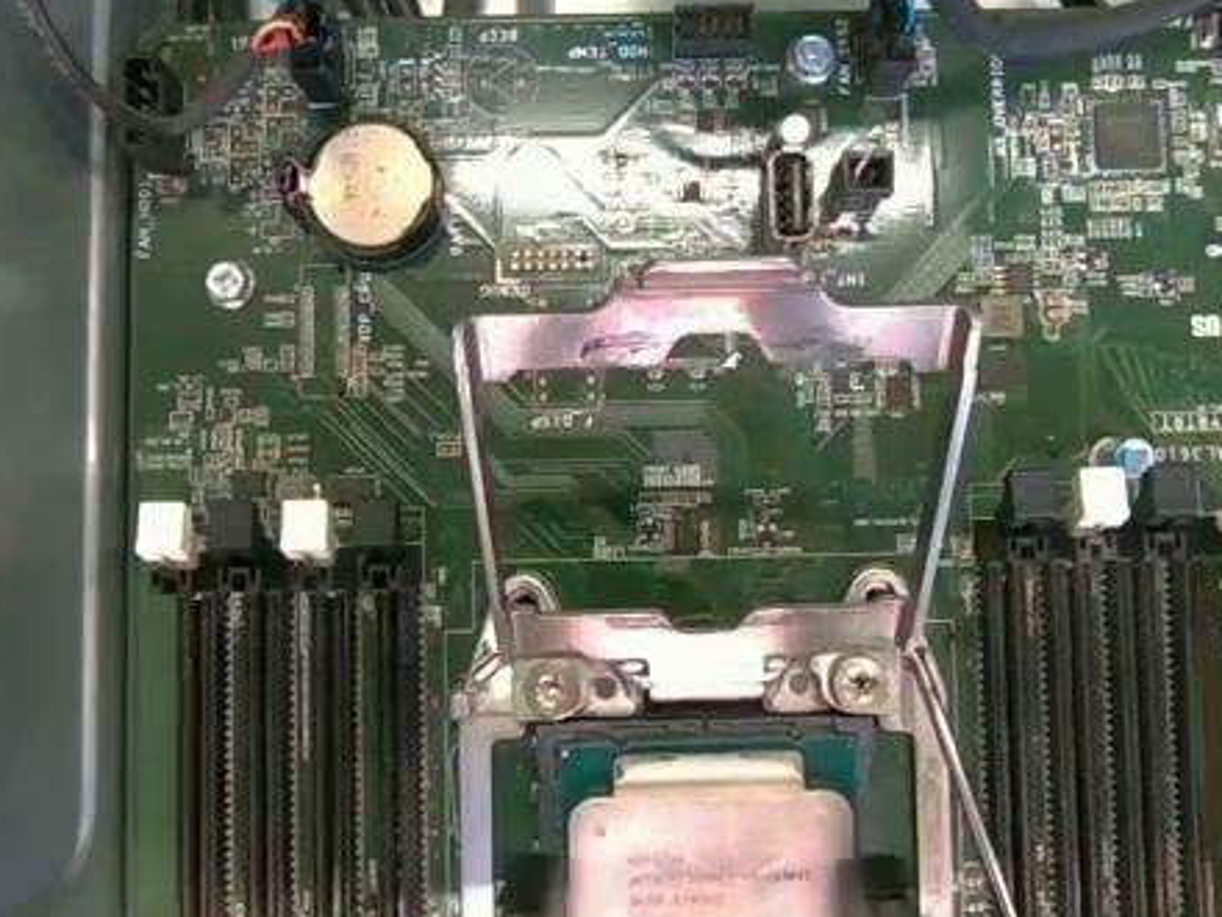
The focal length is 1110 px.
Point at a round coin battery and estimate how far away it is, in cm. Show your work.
Location: (367, 190)
Edge pixels: (325, 133), (415, 256)
Apparent size = sqrt((415 - 325)^2 + (256 - 133)^2) = 152 px
Actual size: about 2.4 cm
Depth = focal length * actual size / apparent size = 1110 * 2.4 / 152 = 17.5 cm
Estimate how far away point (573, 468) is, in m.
0.175
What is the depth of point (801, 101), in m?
0.180
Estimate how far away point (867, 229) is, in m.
0.178
